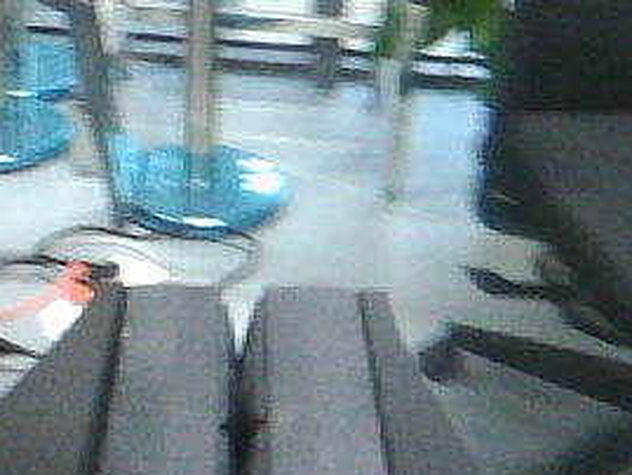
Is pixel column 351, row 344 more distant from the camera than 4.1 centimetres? Yes
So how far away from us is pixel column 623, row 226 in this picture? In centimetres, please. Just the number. 116.3
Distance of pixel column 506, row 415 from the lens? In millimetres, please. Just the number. 1671
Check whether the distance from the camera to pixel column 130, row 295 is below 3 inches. No
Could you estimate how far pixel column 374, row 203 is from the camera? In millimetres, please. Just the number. 2204
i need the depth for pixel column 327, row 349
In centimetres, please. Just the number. 7.5
